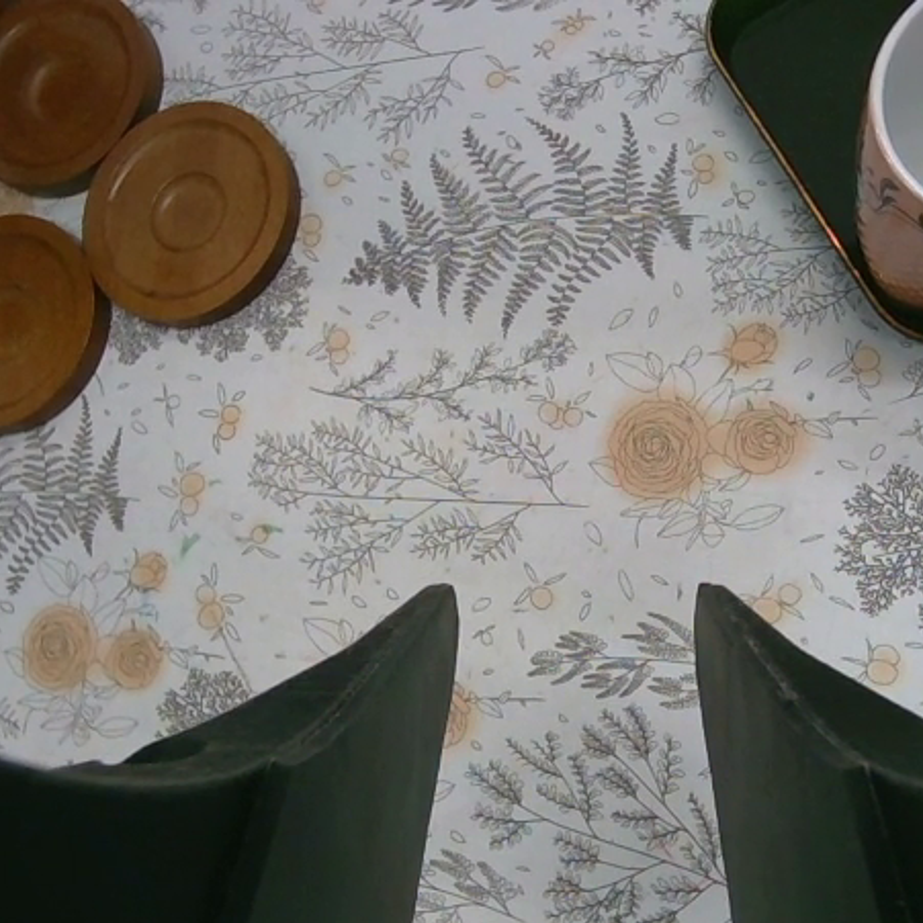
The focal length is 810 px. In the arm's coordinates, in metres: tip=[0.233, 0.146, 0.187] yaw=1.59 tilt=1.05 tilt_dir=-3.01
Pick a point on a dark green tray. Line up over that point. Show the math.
Dark green tray: pixel (797, 60)
Where the gripper would land: (670, 621)
Error right in the image ~ 0.059 m
Error up in the image ~ 0.232 m
Image right, in the arm's axes = (cos(yaw), sin(yaw)) = (cos(1.59), sin(1.59)) = (-0.019, 1.000)
Image up, in the arm's axes = (-sin(yaw), cos(yaw)) = (-1.000, -0.019)
Move = error right * image right + error up * image up = 0.059 * (-0.019, 1.000) + 0.232 * (-1.000, -0.019) = (-0.233, 0.055) m
Target = tip + move = (0.233, 0.146) + (-0.233, 0.055) = (0.000, 0.201) m
Distance to move = sqrt((-0.233)**2 + 0.055**2) = 0.239 m
Lined up before moving (within 0.02 m)? 0.239 >= 0.02, so no
